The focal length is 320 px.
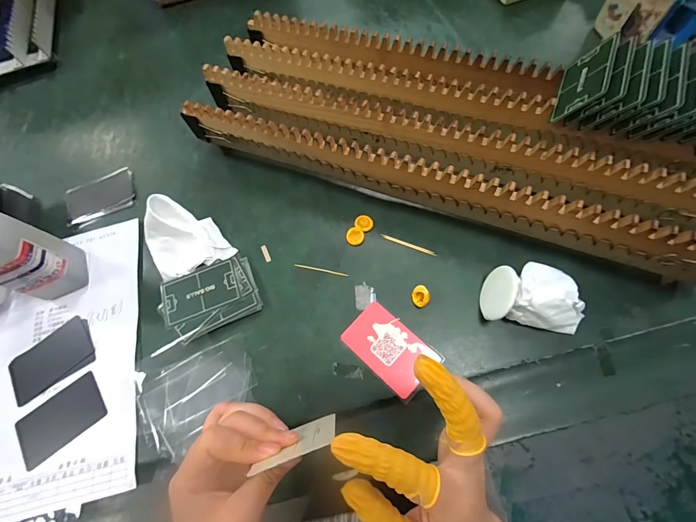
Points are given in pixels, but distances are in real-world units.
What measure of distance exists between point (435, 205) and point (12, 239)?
0.420 meters

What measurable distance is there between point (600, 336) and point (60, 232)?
0.627 m

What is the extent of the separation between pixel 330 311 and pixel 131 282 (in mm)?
240

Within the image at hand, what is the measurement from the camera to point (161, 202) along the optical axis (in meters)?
0.366

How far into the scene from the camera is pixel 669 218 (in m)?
0.303

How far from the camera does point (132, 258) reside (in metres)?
0.393

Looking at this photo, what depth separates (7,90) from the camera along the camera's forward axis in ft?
1.767

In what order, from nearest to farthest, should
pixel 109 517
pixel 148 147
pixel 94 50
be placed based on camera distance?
pixel 109 517, pixel 148 147, pixel 94 50

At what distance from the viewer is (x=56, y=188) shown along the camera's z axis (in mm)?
437

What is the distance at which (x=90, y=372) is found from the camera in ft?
1.121

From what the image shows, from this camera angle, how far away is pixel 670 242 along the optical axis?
26.6 centimetres

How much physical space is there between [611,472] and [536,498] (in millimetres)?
207

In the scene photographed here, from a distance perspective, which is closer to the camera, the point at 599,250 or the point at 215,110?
the point at 599,250

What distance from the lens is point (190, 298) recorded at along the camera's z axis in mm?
352

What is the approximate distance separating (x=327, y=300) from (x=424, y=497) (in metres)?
0.204

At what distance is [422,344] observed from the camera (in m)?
0.320

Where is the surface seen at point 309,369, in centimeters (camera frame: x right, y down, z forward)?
(-3.8, 10.9, 32.3)

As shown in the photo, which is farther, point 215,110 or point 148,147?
point 148,147

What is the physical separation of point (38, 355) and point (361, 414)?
359 mm

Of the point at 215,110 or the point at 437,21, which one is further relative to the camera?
the point at 437,21

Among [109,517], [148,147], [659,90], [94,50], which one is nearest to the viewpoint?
[659,90]

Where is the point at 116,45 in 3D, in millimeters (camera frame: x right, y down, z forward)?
(-391, -365, 548)

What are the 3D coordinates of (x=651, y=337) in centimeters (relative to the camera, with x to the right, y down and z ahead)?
(29.0, 7.3, 30.9)
